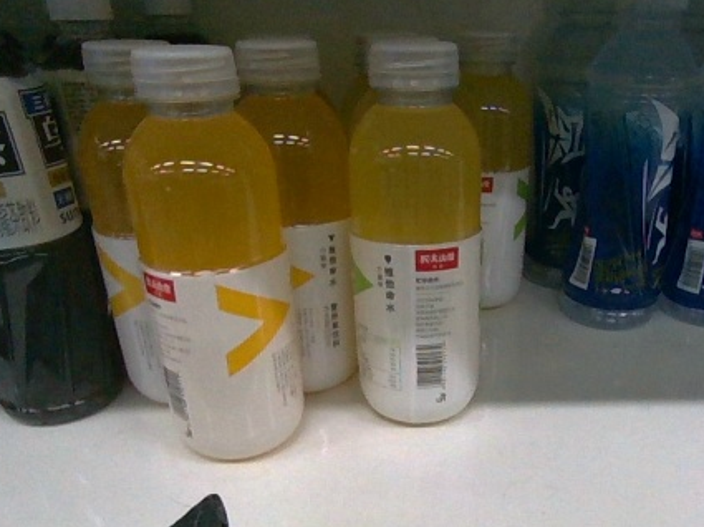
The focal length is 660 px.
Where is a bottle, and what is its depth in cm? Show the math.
Position in the image: (416, 156)
Endpoints: (414, 40), (414, 423)
Apparent span = 423 - 40 = 383 px
True span ≈ 18.3 cm
Depth = focal length × true span / apparent span = 660 × 18.3 / 383 = 31.5 cm
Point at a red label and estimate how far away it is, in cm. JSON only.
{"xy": [431, 257], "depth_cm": 30.7}
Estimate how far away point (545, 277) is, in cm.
51.5
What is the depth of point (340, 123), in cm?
32.4
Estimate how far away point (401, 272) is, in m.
0.309
